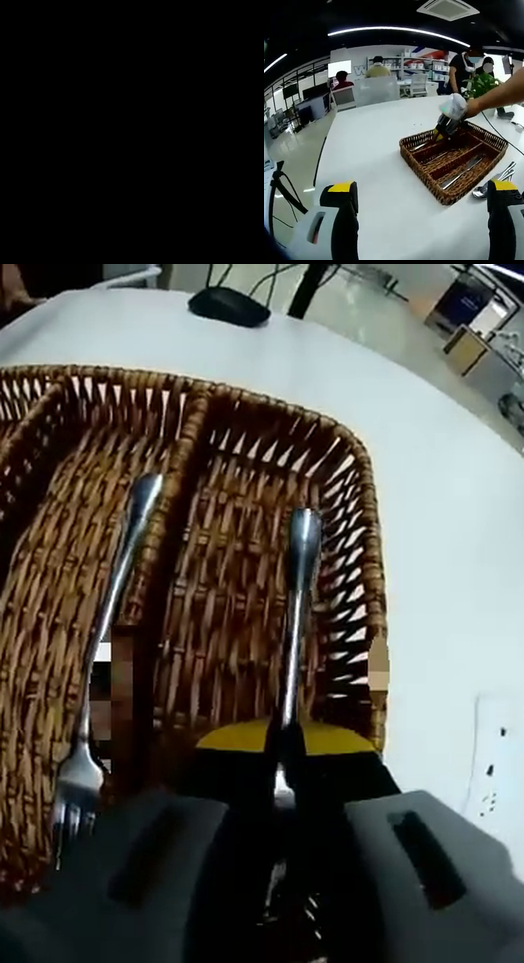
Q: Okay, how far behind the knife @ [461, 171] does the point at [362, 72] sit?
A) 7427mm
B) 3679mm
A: B
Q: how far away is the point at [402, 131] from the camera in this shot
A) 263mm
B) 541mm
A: B
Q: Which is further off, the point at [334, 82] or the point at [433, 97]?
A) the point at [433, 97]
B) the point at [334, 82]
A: B
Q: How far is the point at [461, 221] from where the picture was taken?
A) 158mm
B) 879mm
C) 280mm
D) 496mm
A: A
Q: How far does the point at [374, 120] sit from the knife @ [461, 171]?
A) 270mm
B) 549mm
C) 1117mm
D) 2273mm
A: B
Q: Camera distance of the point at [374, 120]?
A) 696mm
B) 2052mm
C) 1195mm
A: A
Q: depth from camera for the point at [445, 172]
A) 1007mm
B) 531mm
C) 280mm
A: C
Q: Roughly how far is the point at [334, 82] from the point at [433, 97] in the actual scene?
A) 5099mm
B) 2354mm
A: B
